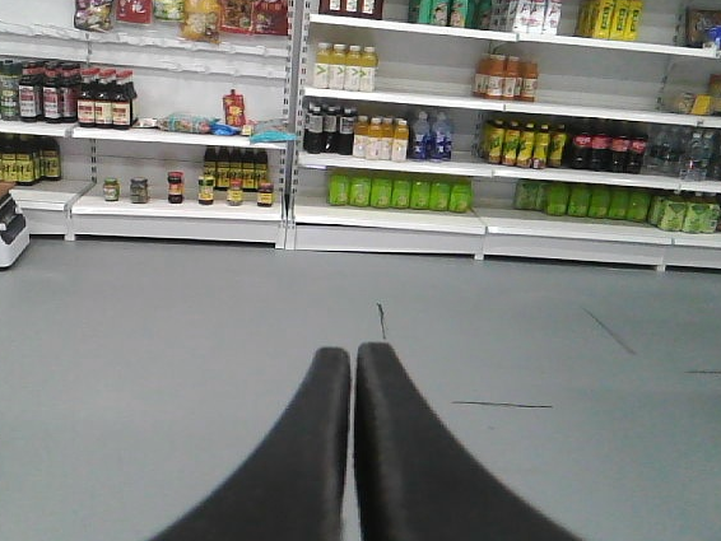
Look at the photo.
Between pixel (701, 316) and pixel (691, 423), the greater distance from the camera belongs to pixel (701, 316).
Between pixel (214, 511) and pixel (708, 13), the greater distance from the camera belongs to pixel (708, 13).
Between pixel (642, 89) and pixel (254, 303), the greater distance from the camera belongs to pixel (642, 89).
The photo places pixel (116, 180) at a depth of 2.8m.
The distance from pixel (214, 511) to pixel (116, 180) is 3.0m.
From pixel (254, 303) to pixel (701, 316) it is 1.7m.
